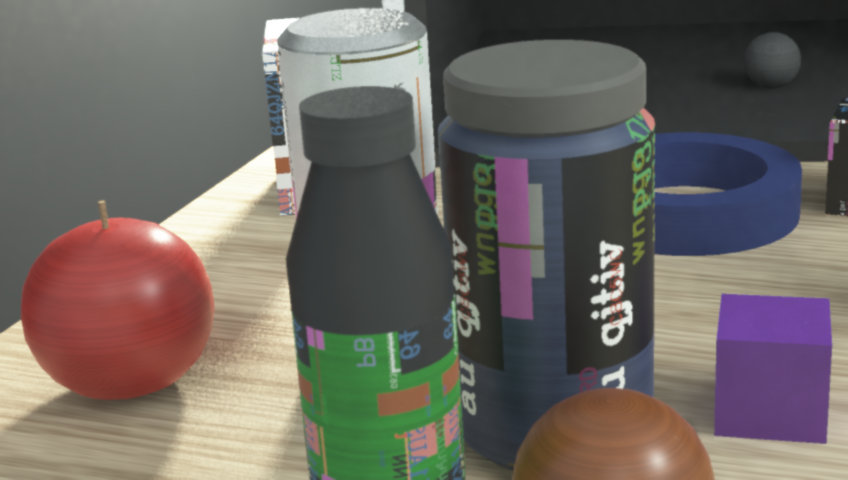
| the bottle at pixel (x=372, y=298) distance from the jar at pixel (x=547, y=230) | 3 in |
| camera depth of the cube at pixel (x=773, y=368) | 17 in |
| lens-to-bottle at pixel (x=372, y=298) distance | 14 in |
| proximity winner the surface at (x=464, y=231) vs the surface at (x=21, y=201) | the surface at (x=464, y=231) |
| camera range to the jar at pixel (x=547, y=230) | 16 in |
